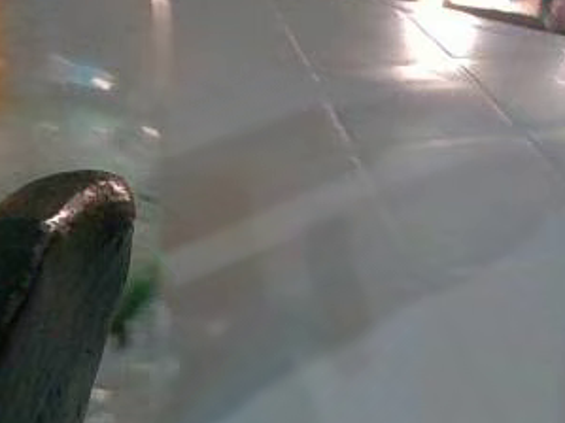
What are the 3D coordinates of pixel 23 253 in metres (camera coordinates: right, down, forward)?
(-0.024, 0.004, 0.072)

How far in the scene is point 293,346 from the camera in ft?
0.898

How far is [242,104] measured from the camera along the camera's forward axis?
1.450 feet

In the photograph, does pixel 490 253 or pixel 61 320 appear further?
pixel 490 253

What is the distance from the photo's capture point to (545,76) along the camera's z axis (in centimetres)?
51.5

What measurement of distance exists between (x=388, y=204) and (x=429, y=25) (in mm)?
284

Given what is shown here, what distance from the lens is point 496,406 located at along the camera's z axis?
0.833 feet

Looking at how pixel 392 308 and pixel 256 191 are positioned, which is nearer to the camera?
pixel 392 308

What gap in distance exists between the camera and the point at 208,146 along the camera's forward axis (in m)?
0.396

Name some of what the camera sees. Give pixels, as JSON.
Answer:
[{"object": "clear bottle", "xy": [17, 44]}]

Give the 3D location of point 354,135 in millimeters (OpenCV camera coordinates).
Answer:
(39, -43, 417)

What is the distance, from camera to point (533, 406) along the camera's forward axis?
0.835 feet

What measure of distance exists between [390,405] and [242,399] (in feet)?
0.158

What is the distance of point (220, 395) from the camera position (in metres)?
0.252

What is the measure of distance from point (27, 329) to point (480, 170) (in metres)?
0.351

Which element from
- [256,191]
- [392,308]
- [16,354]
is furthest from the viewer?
[256,191]

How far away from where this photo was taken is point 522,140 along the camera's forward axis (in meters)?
0.428

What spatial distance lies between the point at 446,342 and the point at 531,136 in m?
0.198
